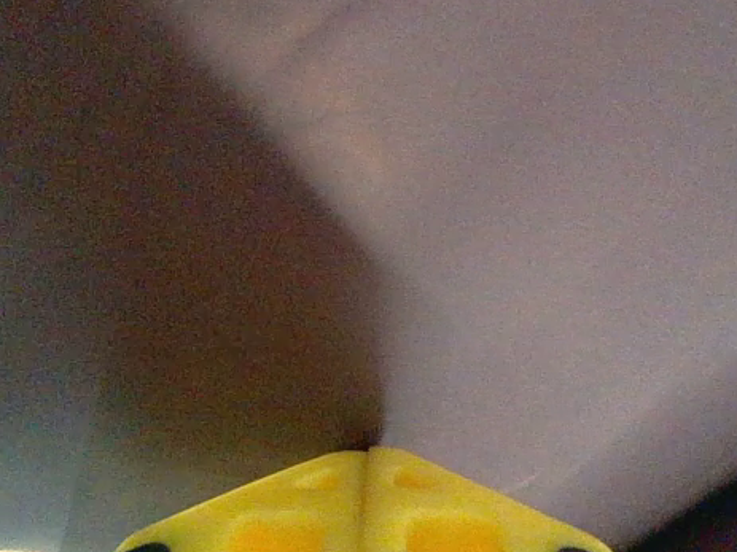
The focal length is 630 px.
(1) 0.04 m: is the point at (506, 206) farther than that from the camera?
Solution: yes
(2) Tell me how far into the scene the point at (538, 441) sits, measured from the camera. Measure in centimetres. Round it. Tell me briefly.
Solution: The distance from the camera to the point at (538, 441) is 13 cm.
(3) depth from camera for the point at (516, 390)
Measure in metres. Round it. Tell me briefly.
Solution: Looking through the camera, the point at (516, 390) is about 0.11 m away.
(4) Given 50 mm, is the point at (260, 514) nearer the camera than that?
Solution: no
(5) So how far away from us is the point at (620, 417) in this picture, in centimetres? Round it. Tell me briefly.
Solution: Measured from the camera, the point at (620, 417) is 14 cm away.
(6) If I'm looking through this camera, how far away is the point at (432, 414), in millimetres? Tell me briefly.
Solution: The range from the camera to the point at (432, 414) is 106 mm.
